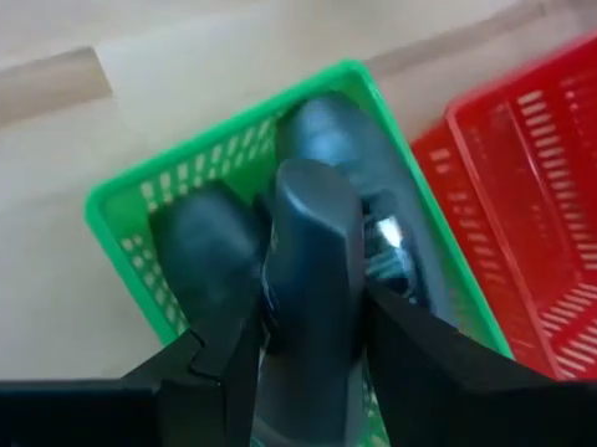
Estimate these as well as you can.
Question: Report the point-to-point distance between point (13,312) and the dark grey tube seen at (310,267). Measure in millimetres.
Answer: Roughly 142 mm

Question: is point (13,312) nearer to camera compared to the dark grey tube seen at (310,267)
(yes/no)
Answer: No

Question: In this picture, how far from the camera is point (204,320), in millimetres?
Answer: Roughly 79 mm

